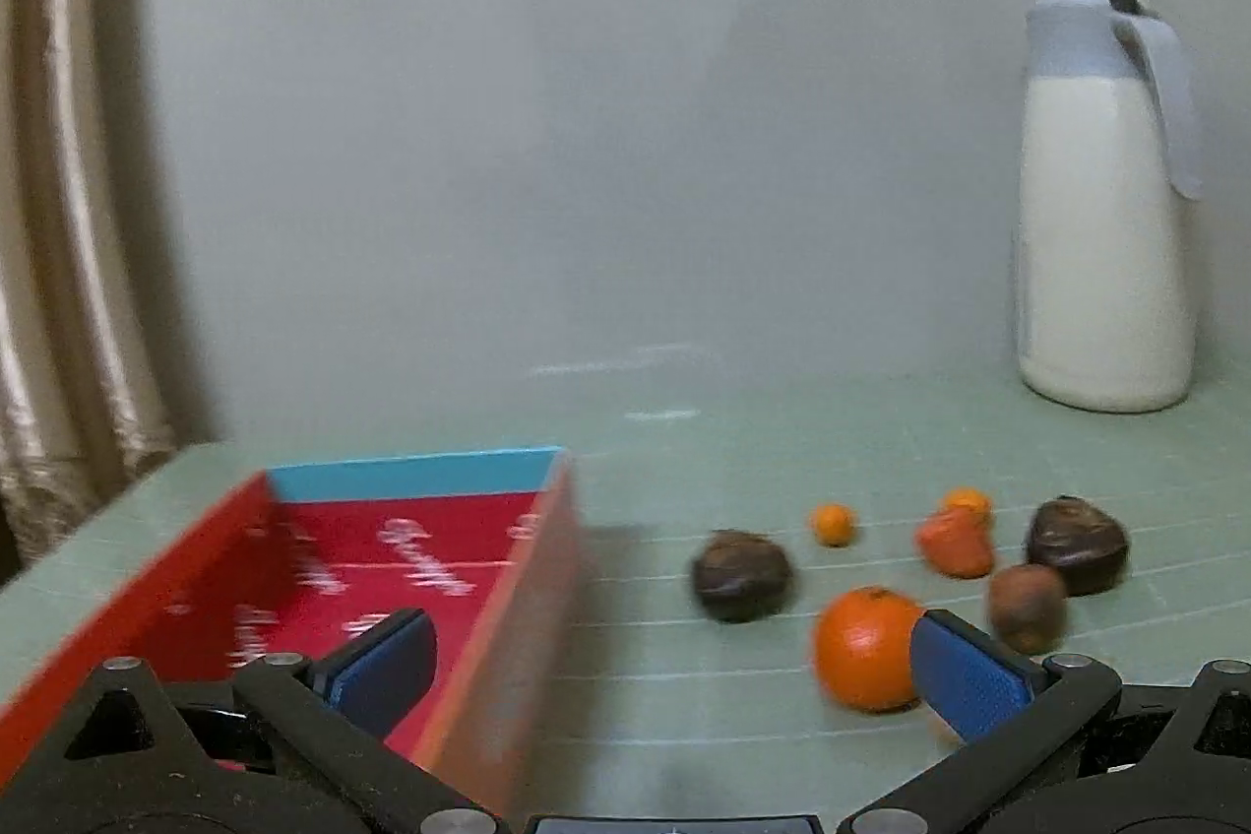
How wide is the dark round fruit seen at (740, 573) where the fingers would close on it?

0.041 metres

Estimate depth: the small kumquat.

0.316 metres

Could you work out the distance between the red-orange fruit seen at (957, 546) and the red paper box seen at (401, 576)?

0.251 metres

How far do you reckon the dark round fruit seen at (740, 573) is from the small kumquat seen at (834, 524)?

0.062 metres

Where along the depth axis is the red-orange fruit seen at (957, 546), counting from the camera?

0.283 metres

